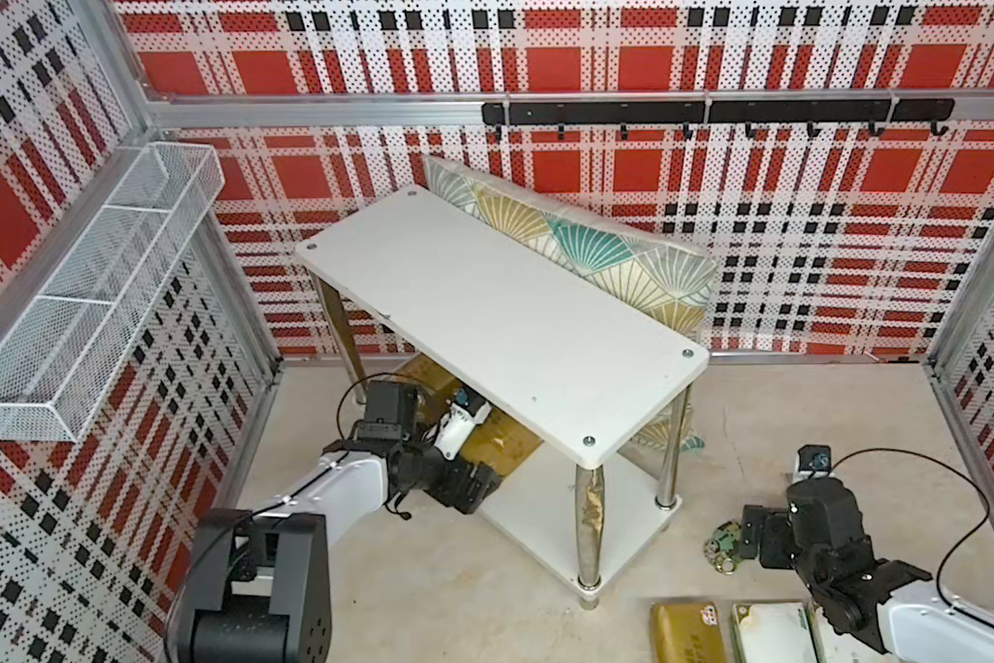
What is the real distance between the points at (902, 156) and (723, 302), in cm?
35.0
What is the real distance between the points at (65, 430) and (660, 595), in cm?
69.8
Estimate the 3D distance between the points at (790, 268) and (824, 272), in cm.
5.8
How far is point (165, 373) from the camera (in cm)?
98.1
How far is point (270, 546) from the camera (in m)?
0.56
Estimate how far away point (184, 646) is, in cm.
51.3
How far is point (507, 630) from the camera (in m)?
0.93
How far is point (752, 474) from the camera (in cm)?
108.4
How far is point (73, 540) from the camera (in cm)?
80.1
